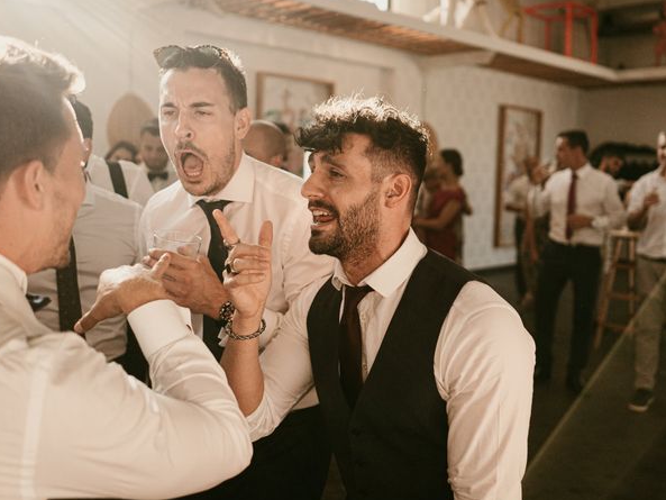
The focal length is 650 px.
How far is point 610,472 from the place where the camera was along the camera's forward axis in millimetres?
3332

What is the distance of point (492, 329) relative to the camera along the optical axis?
1371 millimetres

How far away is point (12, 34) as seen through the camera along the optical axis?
4.88m

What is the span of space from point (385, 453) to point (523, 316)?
18.1 ft

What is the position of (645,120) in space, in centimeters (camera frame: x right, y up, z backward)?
(539, 223, -1129)

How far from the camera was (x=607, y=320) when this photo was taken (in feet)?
22.7

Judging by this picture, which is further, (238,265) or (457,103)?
(457,103)

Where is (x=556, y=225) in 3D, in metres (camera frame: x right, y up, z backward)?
(1.66, 0.18, -4.85)

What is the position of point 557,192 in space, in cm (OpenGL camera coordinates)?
(171, 44, -496)

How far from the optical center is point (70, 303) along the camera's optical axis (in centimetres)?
194

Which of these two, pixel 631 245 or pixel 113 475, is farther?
pixel 631 245

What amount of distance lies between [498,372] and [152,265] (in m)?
0.77

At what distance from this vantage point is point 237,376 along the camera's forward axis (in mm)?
1533

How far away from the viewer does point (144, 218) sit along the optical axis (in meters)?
2.17

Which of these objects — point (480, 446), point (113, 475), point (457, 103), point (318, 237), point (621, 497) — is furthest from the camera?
point (457, 103)

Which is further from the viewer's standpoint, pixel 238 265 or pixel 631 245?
pixel 631 245

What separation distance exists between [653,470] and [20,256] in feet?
11.1

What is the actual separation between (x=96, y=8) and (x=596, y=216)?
4.26 metres

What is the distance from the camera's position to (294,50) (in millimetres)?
6872

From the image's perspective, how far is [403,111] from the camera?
173 centimetres

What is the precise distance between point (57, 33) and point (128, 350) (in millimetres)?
3762

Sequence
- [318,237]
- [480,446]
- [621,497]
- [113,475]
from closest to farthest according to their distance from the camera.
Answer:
[113,475], [480,446], [318,237], [621,497]

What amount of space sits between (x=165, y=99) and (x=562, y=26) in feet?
34.8
